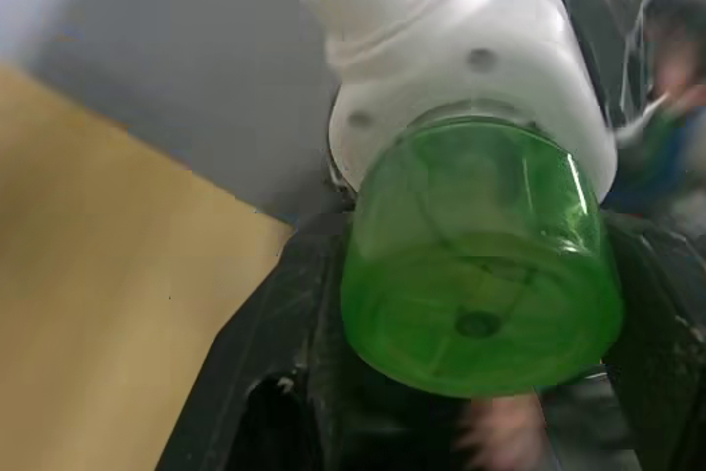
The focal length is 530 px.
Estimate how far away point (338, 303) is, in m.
0.076
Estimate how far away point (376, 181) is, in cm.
8.3
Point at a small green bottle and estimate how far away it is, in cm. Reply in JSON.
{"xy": [479, 289], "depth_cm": 7.1}
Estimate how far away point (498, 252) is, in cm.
6.9
